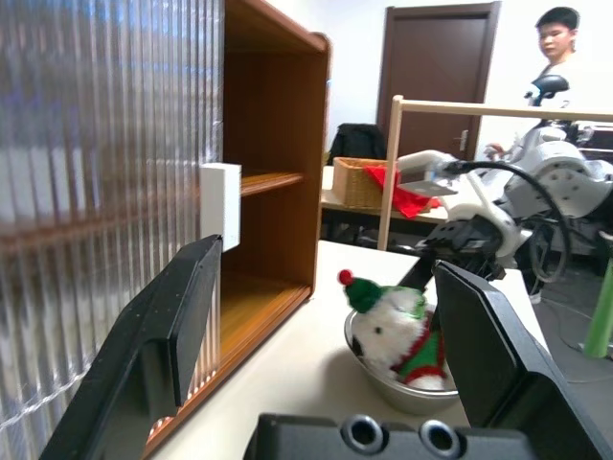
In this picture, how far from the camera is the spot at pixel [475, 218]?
It's 31.8 cm away.
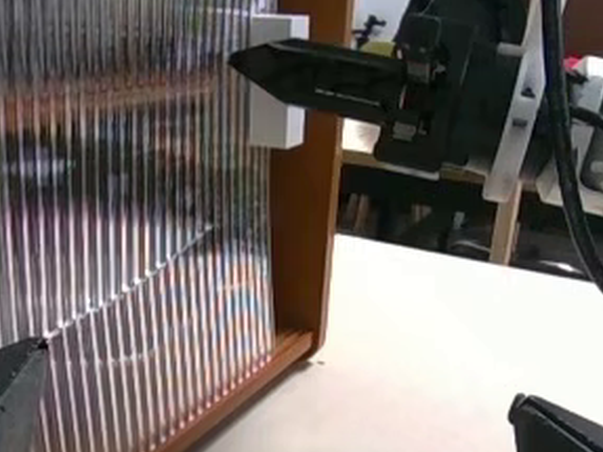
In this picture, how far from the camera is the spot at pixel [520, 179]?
It's 34.3 cm away.
